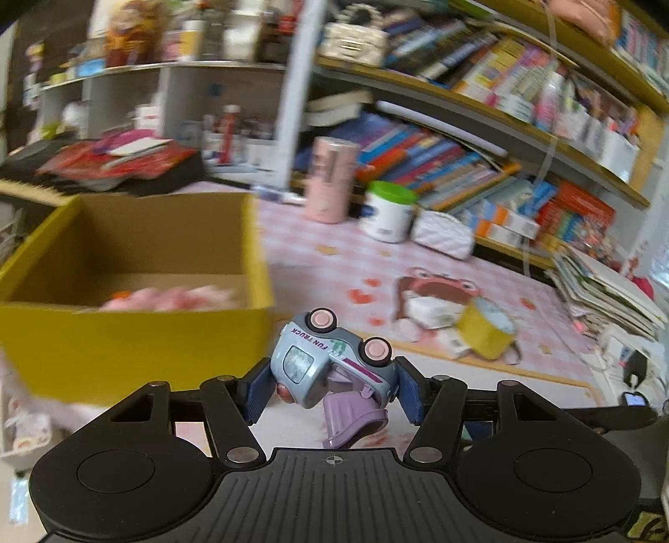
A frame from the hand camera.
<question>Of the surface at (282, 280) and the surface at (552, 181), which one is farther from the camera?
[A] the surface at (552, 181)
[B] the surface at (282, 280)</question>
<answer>A</answer>
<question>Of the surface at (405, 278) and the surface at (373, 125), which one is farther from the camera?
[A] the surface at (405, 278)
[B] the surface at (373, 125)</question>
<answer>B</answer>
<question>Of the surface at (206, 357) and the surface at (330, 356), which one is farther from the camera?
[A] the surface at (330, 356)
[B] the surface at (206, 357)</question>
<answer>B</answer>
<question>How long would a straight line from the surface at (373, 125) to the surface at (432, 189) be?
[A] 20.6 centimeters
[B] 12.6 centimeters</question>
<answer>A</answer>
